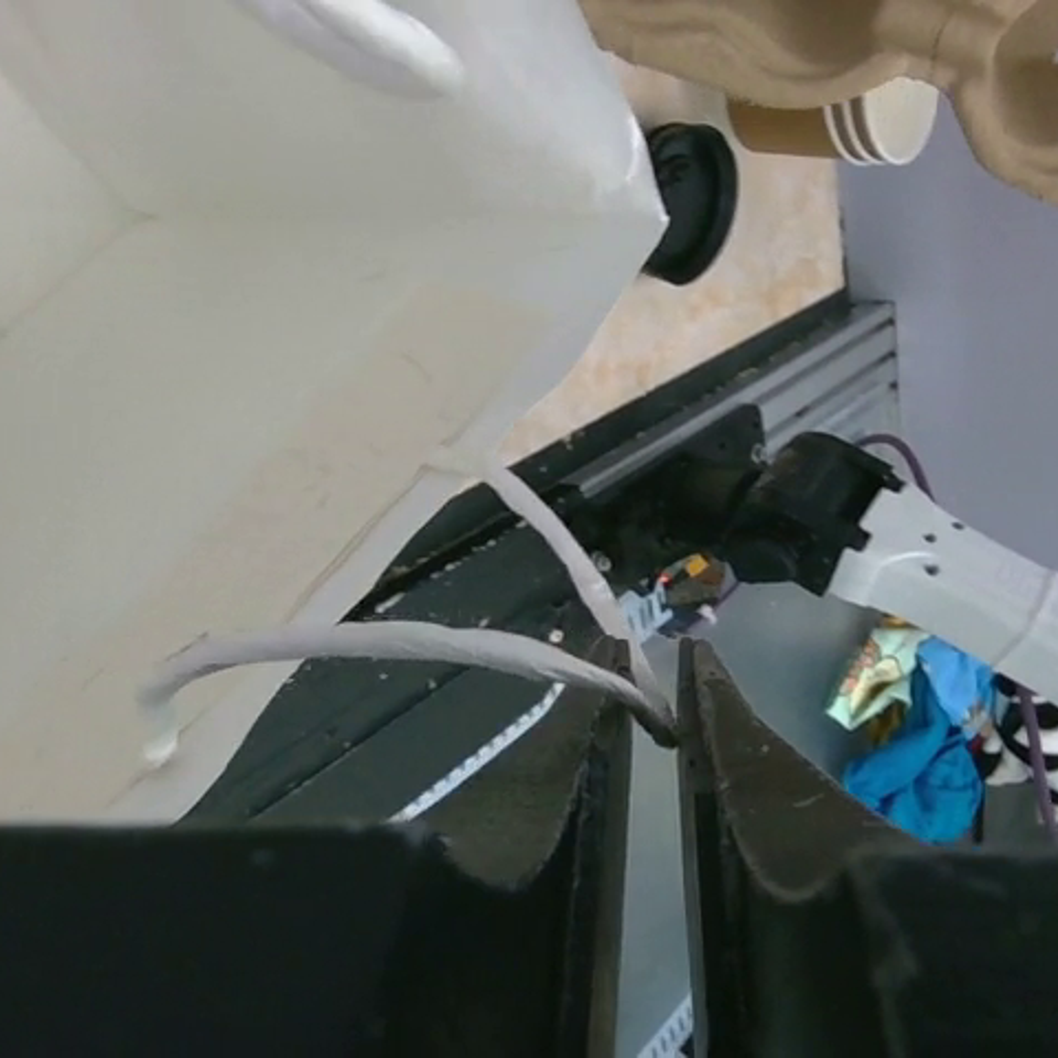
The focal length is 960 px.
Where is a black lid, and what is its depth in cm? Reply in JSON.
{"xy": [693, 155], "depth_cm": 56.8}
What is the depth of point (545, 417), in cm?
55.7
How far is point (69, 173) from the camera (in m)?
0.351
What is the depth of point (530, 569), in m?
0.567
